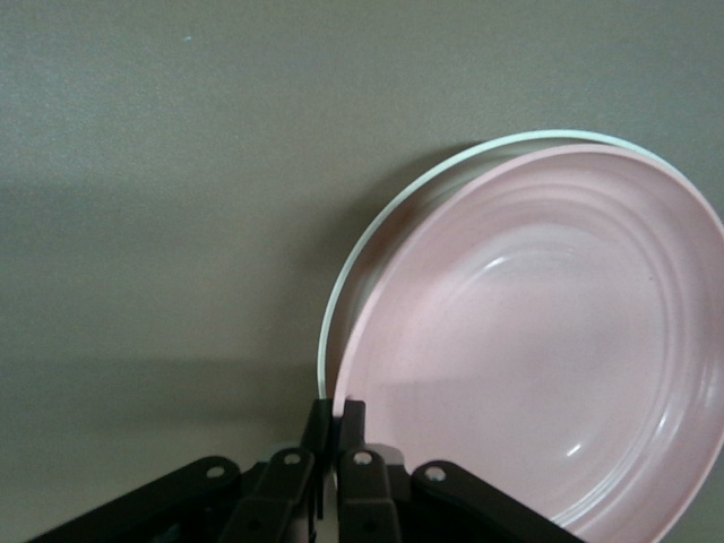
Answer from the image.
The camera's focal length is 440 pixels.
**Between point <170, 94> and point <507, 276>, which is at greater depth?**
Point <507, 276>

**Give me the depth of point <430, 276>. [cm] No need to be exact. Don't use digits.**
Nineteen centimetres

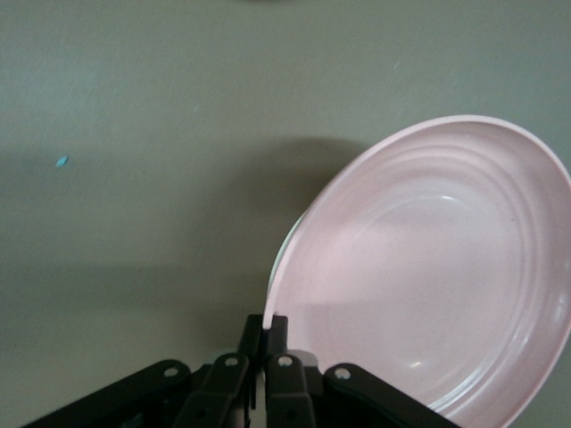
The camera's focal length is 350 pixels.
**Between the pink plate at <428, 268> and point <351, 78>, which is at greater depth?**
Point <351, 78>

**Give me the depth of point <108, 111>. [cm] No need to be exact. Don't use digits.**
Twenty-two centimetres

